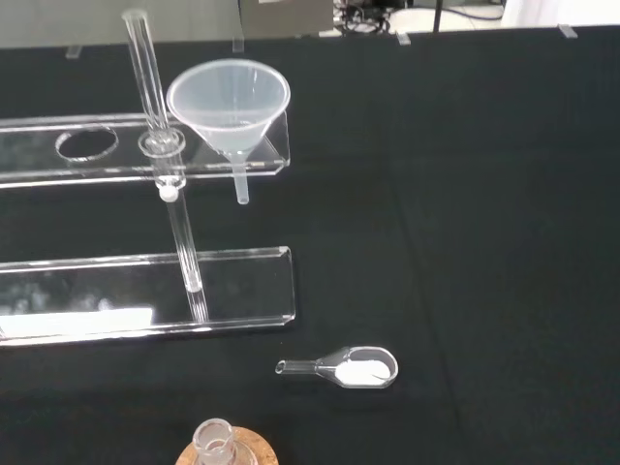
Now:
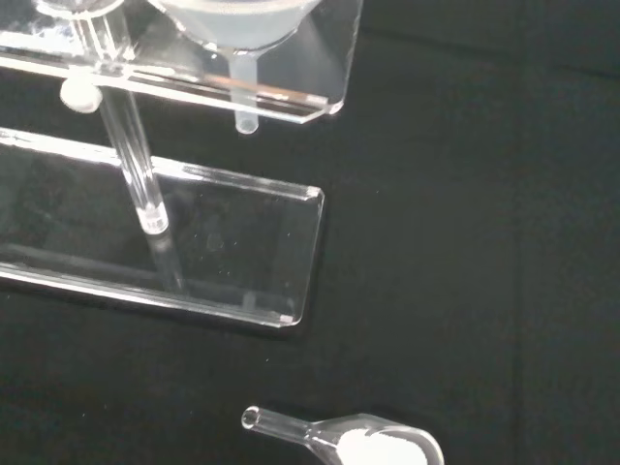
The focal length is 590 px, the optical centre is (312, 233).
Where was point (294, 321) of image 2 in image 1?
[291, 316]
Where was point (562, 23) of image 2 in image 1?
[406, 131]
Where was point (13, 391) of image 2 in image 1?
[134, 392]
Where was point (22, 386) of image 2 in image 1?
[139, 388]
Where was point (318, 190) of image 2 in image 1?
[286, 247]
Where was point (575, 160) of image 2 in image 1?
[433, 200]
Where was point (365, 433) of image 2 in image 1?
[348, 355]
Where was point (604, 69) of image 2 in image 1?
[438, 149]
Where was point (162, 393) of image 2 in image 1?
[224, 372]
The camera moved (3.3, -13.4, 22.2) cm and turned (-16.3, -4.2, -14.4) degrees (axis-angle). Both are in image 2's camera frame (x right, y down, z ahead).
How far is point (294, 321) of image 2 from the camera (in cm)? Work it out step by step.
Match in image 1: (291, 316)
Lens distortion: small
Corrected for the turn = (291, 316) rotated by (16.3, 4.2, 14.4) degrees = (335, 146)
Shift in y = 146 - 321 = -175 px
Pixels from centre = 146 - 233 = -87 px
Depth = (focal length * move down - pixels from centre * move ahead) / shift = (590 * (-13.4) - (-87) * 22.2) / (-175) = (-7906 - (-1931.4)) / (-175) = -5974.6 / (-175) = 34.1 cm
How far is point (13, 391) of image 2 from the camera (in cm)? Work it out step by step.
Match in image 1: (134, 392)
Lens distortion: small
Corrected for the turn = (134, 392) rotated by (16.3, 4.2, 14.4) degrees = (172, 179)
Shift in y = 179 - 391 = -212 px
Pixels from centre = 179 - 233 = -54 px
Depth = (focal length * move down - pixels from centre * move ahead) / shift = (590 * (-13.4) - (-54) * 22.2) / (-212) = (-7906 - (-1198.8)) / (-212) = -6707.2 / (-212) = 31.6 cm
